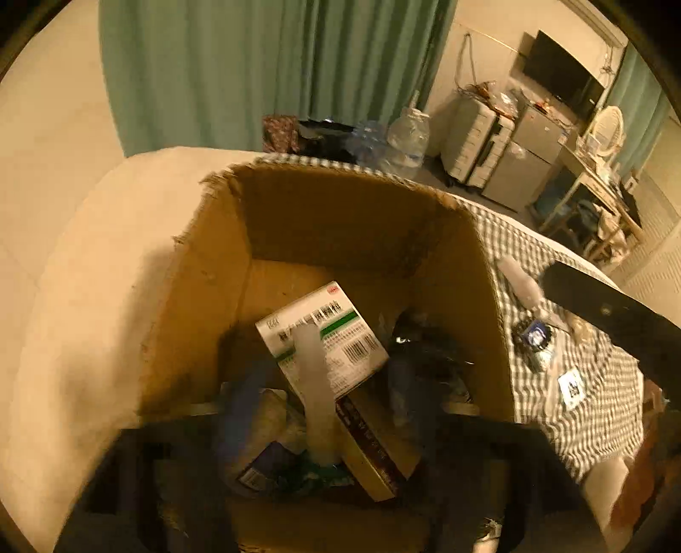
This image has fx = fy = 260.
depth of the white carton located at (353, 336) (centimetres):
18.3
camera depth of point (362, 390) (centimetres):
19.3
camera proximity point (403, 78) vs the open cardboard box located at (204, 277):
open cardboard box located at (204, 277)
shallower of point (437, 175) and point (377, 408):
point (377, 408)
